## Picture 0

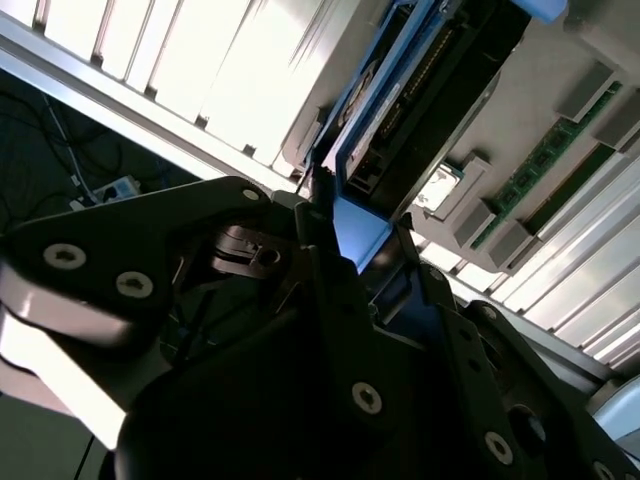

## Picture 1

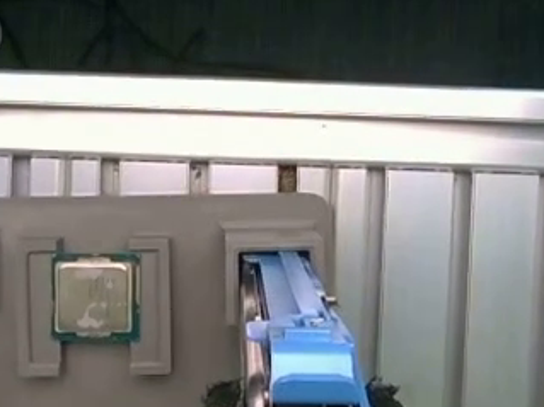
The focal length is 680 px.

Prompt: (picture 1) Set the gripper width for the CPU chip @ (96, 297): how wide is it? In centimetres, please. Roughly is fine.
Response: 4cm.

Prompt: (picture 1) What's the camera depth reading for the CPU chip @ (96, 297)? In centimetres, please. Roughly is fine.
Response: 28cm.

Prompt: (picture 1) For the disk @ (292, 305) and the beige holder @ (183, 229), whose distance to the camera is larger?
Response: The beige holder.

